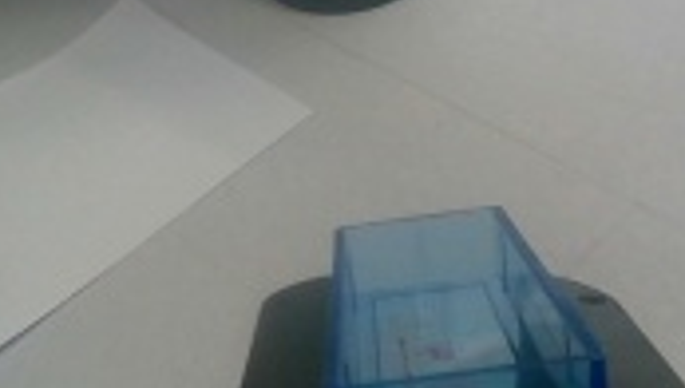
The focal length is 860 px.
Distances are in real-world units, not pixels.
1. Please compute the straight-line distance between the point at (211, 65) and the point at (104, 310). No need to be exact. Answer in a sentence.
The distance is about 11 cm.
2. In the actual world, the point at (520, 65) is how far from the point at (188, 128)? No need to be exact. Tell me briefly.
Somewhere around 11 cm.
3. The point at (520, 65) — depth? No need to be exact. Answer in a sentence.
It's about 29 cm away.
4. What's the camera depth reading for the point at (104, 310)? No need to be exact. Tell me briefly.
Somewhere near 24 cm.
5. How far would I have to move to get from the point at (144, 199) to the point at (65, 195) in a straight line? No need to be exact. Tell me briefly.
3 cm or so.
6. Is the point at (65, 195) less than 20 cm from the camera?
Nope.
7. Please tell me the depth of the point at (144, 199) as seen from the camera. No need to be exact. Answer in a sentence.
Its depth is about 27 cm.
